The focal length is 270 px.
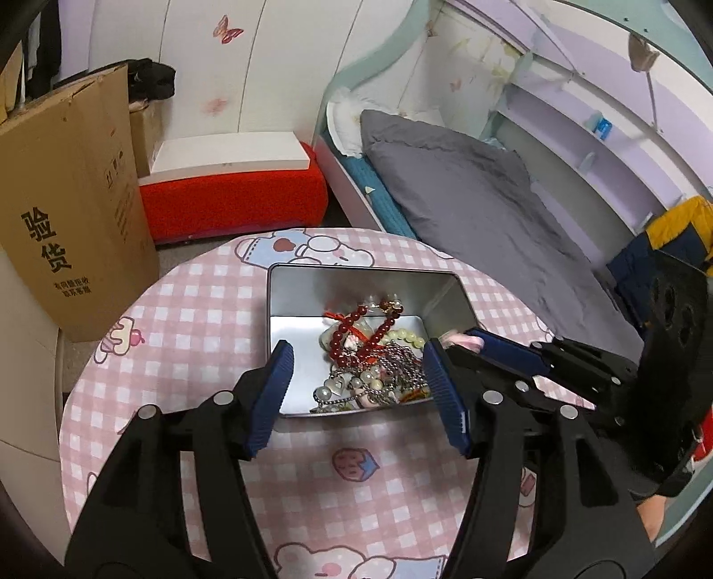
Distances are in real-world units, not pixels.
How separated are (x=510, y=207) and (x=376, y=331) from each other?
1047mm

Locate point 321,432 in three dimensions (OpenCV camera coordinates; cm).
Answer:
(-2.5, 10.9, 16.6)

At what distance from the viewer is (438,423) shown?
0.191m

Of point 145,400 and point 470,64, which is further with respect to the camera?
point 470,64

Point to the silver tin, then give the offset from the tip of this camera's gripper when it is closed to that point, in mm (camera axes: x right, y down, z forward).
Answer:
[285,290], offset (-49, -24, 54)

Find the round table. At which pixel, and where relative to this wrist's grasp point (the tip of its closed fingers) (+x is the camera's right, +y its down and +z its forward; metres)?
(187,303), offset (-0.139, -0.011, 0.064)

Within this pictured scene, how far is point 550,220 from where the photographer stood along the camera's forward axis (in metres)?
1.097

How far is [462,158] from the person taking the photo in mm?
1134

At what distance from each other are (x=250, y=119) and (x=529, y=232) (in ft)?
4.168

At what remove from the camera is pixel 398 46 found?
94.5cm

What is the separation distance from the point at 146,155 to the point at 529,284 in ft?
4.289

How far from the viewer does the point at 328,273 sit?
0.180m

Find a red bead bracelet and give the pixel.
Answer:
[357, 323]

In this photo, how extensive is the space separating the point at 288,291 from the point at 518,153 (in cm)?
185.4

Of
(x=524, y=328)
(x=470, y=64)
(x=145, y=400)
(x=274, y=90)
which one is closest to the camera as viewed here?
(x=145, y=400)

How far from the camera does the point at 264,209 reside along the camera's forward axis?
3.405ft

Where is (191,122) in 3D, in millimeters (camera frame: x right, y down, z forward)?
(-722, -657, 899)

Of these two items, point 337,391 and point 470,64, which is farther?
point 470,64

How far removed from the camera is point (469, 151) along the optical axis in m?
1.163

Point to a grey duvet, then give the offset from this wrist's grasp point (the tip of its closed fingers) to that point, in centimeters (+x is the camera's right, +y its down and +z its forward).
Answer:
(468, 192), offset (41.9, -34.7, 82.5)

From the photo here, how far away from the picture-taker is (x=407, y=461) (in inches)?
6.52

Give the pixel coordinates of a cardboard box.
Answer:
(67,196)
